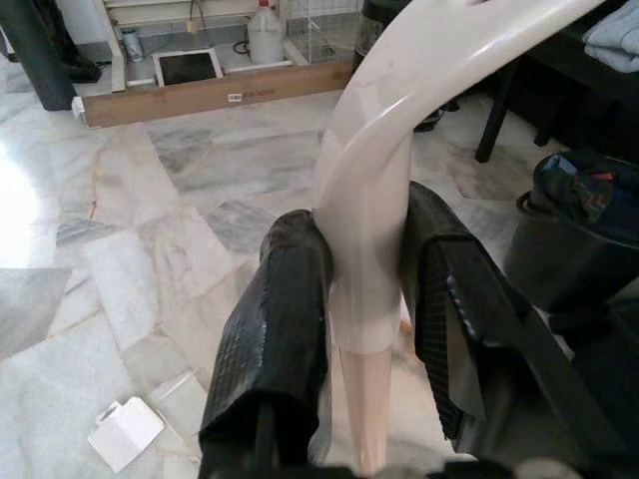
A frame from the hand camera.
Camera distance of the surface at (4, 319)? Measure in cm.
Estimated at 93.5 centimeters.
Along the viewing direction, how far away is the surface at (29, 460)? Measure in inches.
28.8 inches from the camera.
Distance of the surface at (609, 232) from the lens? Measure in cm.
Looks like 81.1 centimeters.
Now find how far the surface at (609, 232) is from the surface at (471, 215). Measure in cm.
I get 41.6 centimeters.
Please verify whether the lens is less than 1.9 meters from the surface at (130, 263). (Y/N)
Y
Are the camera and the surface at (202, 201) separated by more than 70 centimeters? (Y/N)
Y
